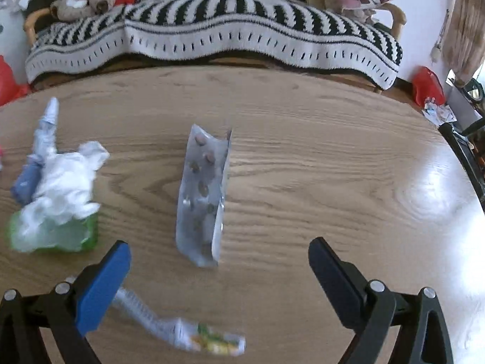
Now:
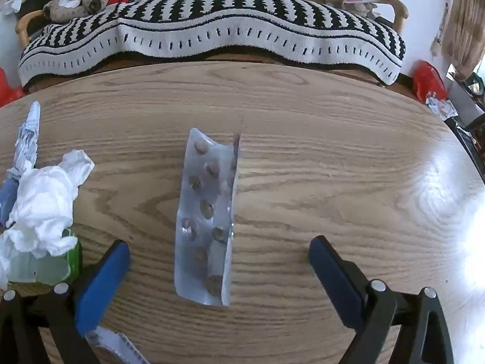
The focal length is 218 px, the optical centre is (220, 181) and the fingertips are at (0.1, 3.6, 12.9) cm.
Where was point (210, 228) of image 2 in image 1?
[205, 204]
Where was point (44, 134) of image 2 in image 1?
[60, 128]
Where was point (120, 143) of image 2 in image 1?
[131, 136]
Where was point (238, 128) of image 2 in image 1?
[231, 126]
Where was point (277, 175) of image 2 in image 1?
[263, 165]
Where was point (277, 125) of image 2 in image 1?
[266, 124]
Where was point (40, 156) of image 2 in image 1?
[57, 146]
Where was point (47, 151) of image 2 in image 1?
[63, 143]
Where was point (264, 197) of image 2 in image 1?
[251, 181]
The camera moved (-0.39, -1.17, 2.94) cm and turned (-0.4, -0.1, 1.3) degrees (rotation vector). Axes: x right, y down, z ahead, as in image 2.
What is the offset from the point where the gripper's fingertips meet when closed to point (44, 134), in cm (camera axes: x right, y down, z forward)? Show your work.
In image 1: (60, 128)
Lens distortion: too large to triangulate
Depth by eye ≈ 18.2 cm
Right of the camera ≈ -19.9 cm
Down from the camera ≈ -5.3 cm
From the fingertips = (right, down, depth) - fingertips = (-19.9, -5.3, 18.2) - (0.1, 3.6, 12.9) = (-20.0, -8.9, 5.3) cm
Between the fingers? no
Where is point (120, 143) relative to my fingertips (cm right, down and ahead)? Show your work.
In image 1: (131, 136)
Lens distortion: too large to triangulate
Depth by eye ≈ 16.6 cm
Right of the camera ≈ -8.3 cm
Down from the camera ≈ -3.2 cm
From the fingertips = (right, down, depth) - fingertips = (-8.3, -3.2, 16.6) - (0.1, 3.6, 12.9) = (-8.4, -6.8, 3.7) cm
Between the fingers? no
